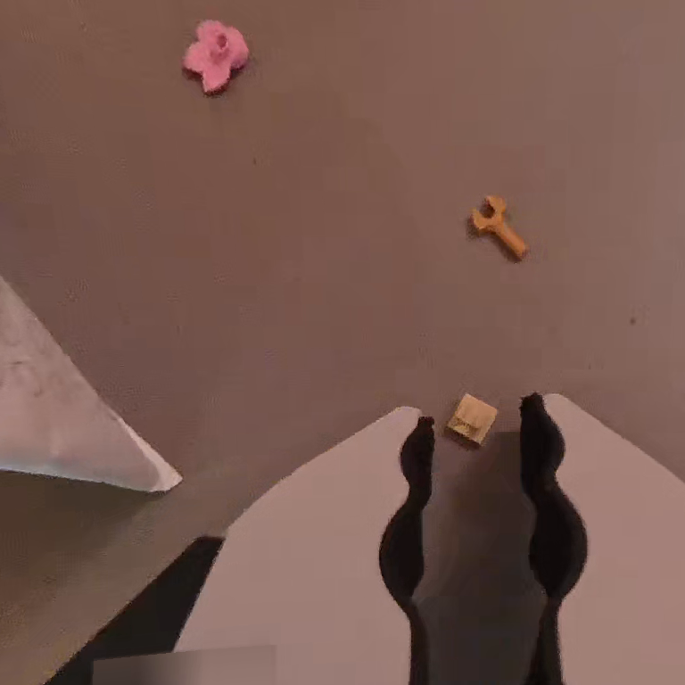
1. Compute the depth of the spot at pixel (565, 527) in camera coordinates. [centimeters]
9 centimeters, roughly.
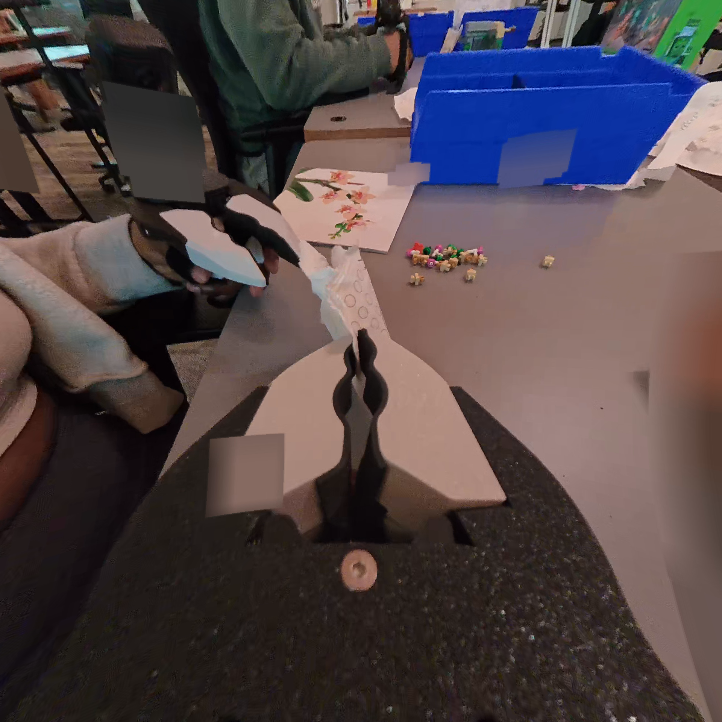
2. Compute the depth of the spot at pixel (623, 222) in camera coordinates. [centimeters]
34 centimeters, roughly.
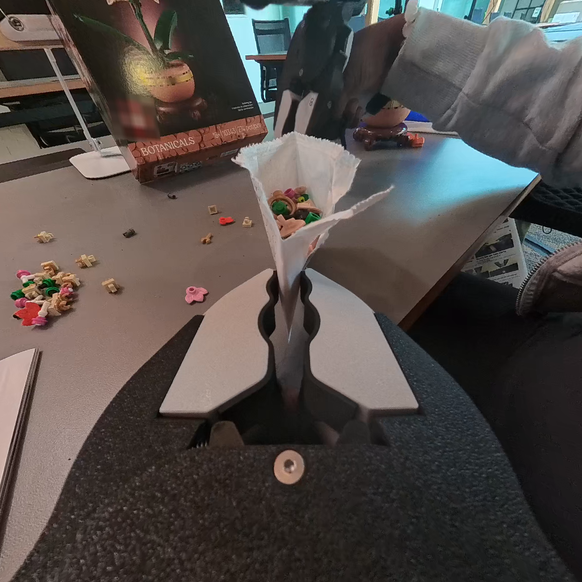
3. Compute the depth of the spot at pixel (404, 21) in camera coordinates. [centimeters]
24 centimeters, roughly.
